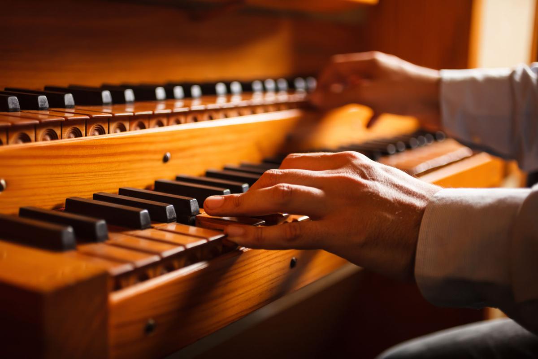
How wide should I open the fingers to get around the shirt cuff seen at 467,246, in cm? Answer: 9.5 centimetres
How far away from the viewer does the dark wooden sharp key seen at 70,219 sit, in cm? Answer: 55.1 centimetres
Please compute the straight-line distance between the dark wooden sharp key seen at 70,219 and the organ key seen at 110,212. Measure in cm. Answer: 4.1 centimetres
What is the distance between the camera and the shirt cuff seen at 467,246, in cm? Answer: 61.8 centimetres
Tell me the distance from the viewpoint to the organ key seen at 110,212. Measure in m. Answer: 0.586 metres
